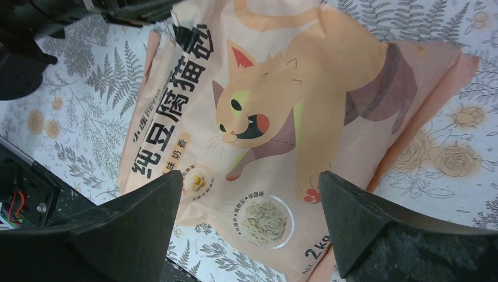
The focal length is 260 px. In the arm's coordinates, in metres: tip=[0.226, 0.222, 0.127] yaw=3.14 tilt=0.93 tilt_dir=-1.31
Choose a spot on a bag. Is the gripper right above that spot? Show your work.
Bag: pixel (296, 99)
Spot straight below the gripper: (277, 166)
Error right in the picture ≈ 0.016 m
Error up in the picture ≈ 0.054 m
Picture right, in the arm's axes = (cos(yaw), sin(yaw)) = (cos(3.14), sin(3.14)) = (-1.000, 0.002)
Picture up, in the arm's axes = (-sin(yaw), cos(yaw)) = (-0.002, -1.000)
Move = error right · picture right + error up · picture up = 0.016 · (-1.000, 0.002) + 0.054 · (-0.002, -1.000) = (-0.016, -0.054) m
Target = tip + move = (0.226, 0.222) + (-0.016, -0.054) = (0.210, 0.168) m
Length of the move = √((-0.016)² + (-0.054)²) = 0.056 m
Lined up (within 0.02 m)? 0.056 ≥ 0.02, so no
